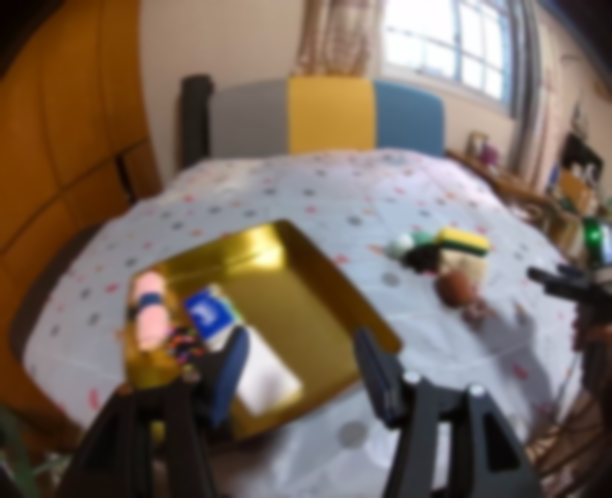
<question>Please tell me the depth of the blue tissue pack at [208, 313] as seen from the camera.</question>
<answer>The blue tissue pack at [208, 313] sits about 26.7 cm away.</answer>
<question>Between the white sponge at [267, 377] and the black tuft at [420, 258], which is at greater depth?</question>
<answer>That would be the black tuft.</answer>
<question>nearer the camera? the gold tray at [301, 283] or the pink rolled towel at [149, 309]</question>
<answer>Pretty sure it's the pink rolled towel.</answer>
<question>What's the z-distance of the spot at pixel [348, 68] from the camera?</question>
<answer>I'd say 80.0 cm.</answer>
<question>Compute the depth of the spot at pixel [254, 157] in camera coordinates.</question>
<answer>Roughly 95.6 cm.</answer>
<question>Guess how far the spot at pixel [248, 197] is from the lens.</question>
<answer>Depth: 56.3 cm.</answer>
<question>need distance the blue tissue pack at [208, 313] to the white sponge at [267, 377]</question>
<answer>Looks like 10.7 cm.</answer>
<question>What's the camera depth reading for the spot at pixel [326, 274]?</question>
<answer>31.4 cm, roughly.</answer>
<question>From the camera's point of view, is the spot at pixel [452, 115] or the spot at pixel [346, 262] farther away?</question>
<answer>That would be the spot at pixel [452, 115].</answer>
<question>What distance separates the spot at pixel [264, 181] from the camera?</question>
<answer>About 62.4 cm.</answer>
